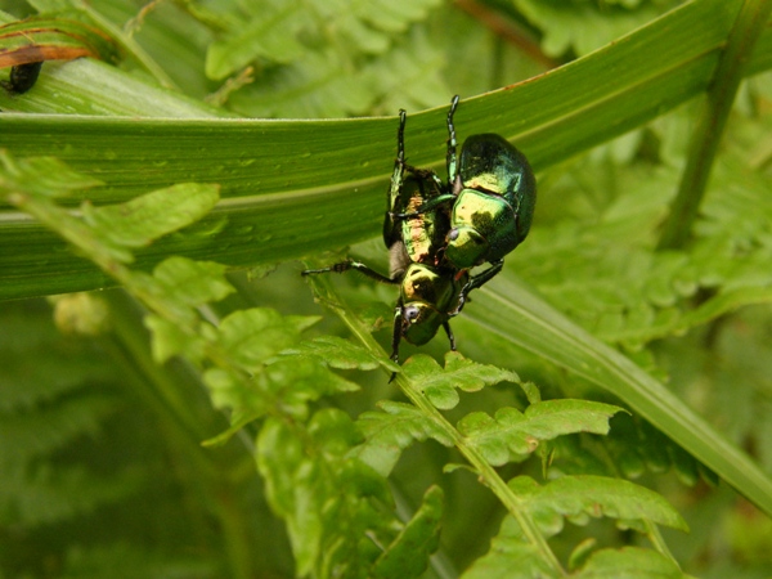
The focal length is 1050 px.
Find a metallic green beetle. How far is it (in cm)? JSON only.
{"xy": [413, 255], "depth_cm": 9.7}
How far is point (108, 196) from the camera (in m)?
0.078
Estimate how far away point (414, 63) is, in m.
0.128
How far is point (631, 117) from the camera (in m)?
0.100
